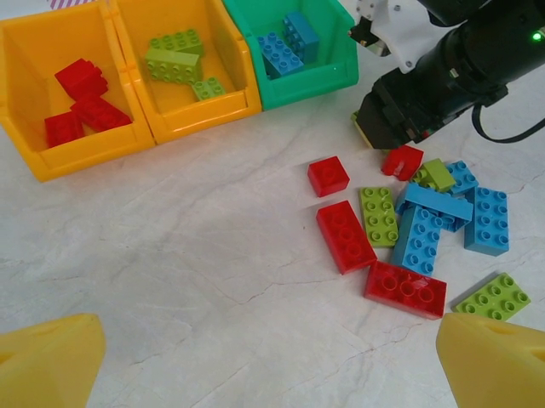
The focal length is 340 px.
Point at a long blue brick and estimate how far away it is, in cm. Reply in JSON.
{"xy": [487, 233], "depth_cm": 31.2}
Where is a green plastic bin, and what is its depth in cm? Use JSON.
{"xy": [334, 72], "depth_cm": 37.7}
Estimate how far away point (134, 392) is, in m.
0.273
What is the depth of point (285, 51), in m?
0.381
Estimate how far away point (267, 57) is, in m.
0.378
